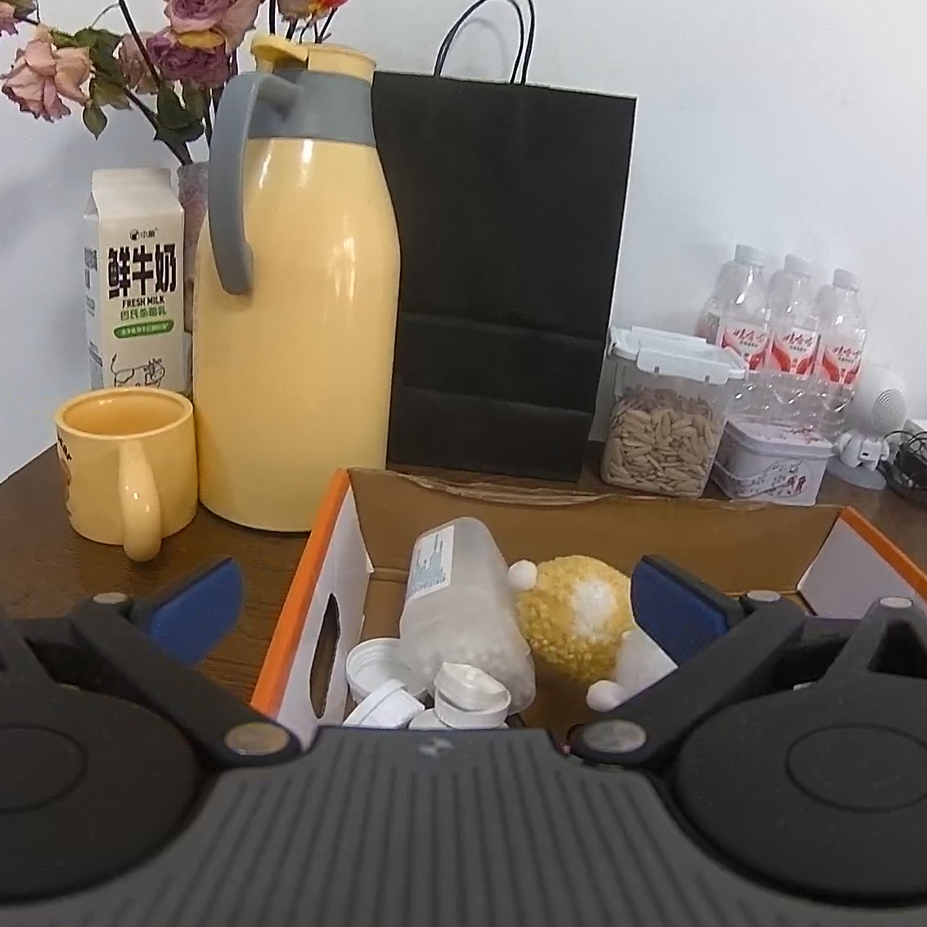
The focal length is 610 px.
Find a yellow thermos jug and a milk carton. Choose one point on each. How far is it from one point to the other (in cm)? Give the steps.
Yellow thermos jug: pixel (299, 256), depth ≈ 33.8 cm
Milk carton: pixel (135, 275), depth ≈ 42.4 cm
Gap across the image ≈ 15.5 cm
Depth gap = 42.4 − 33.8 = 8.6 cm
Distance = √(gap across the image² + depth gap²) = √(15.5² + 8.6²) = 17.7 cm
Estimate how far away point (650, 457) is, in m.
0.500
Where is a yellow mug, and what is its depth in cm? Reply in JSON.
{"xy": [125, 444], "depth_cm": 32.1}
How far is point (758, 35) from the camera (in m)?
0.490
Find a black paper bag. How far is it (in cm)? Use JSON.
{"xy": [507, 182], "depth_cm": 45.9}
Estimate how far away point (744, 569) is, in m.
0.350
